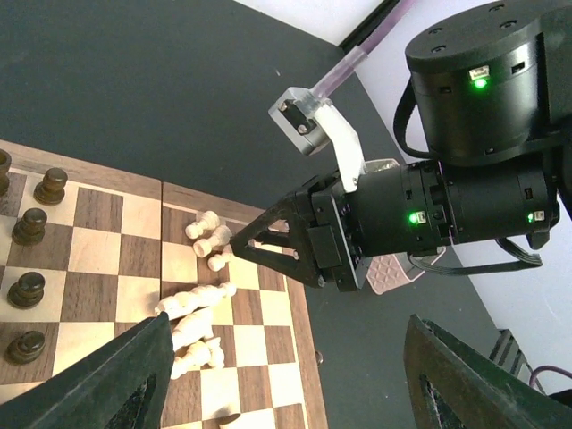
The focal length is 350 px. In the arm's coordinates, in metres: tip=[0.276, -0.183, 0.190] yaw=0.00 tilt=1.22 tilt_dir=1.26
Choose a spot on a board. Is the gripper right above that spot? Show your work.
Board: at (116, 252)
Where the gripper would land: (94, 415)
Offset right in the picture ≈ -0.024 m, after correcting for the viewing angle (in raw pixels, the point is right of the landing spot)
Offset up in the picture ≈ 0.092 m
Picture right, in the arm's axes = (cos(yaw), sin(yaw)) = (cos(0.00), sin(0.00)) = (1.000, 0.000)
Picture up, in the arm's axes = (-sin(yaw), cos(yaw)) = (0.000, 1.000)
Move = offset right * picture right + offset up * picture up = -0.024 * (1.000, 0.000) + 0.092 * (0.000, 1.000) = (-0.024, 0.092) m
Goal = tip + move = (0.276, -0.183) + (-0.024, 0.092) = (0.252, -0.091) m
Distance to move = sqrt((-0.024)^2 + 0.092^2) = 0.095 m
Lined up (within 0.02 m)? 0.095 >= 0.02, so no
